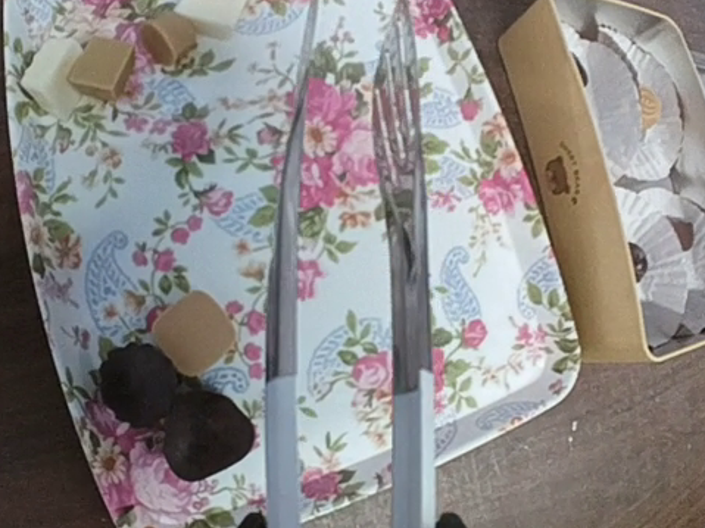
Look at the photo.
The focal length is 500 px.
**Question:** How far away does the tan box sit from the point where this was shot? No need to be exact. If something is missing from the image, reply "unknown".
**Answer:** 22 centimeters

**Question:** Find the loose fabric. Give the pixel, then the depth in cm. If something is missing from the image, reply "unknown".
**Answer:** unknown

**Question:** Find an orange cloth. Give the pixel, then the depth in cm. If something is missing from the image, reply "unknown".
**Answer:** unknown

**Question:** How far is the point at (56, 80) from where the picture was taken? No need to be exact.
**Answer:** 16 centimeters

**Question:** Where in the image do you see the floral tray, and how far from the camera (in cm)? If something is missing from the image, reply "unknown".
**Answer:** (495, 296), 22 centimeters

